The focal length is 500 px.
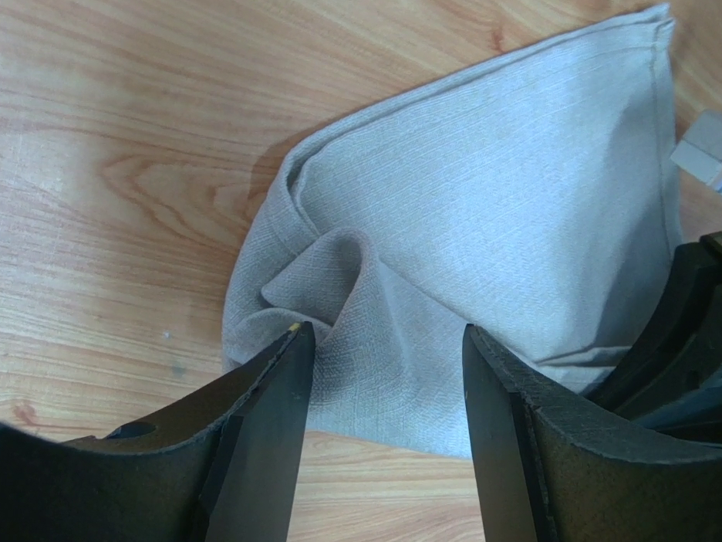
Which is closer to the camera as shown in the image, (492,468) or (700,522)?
(700,522)

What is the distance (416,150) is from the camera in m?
0.189

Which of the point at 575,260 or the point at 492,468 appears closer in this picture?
the point at 492,468

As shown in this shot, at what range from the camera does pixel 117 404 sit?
0.559ft

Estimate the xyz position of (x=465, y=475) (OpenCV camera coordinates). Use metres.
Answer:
(0.054, 0.105, 0.253)

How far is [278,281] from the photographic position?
0.556ft

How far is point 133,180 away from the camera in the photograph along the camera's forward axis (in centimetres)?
15.4

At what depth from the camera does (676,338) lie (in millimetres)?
220

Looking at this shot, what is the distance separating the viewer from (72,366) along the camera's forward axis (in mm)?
161

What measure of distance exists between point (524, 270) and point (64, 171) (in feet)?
0.596

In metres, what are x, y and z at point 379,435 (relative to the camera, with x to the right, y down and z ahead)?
(0.007, 0.056, 0.170)

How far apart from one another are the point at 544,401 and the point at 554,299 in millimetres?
165

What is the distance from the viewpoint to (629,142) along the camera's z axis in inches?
9.24

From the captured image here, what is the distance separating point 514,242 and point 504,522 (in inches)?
5.83

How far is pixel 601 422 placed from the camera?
0.076 meters

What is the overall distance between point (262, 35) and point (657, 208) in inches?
8.51

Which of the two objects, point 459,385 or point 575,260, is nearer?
point 459,385

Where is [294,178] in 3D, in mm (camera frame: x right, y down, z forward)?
(-23, -31, 173)

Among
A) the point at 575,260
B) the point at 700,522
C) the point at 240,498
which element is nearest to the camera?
the point at 700,522

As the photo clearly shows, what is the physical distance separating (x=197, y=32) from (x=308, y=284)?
0.271ft

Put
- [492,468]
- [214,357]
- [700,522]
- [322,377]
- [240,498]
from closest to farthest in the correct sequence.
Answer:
[700,522] → [240,498] → [492,468] → [322,377] → [214,357]

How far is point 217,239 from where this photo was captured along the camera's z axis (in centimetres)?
16.9

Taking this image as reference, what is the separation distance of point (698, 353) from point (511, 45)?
14.9cm
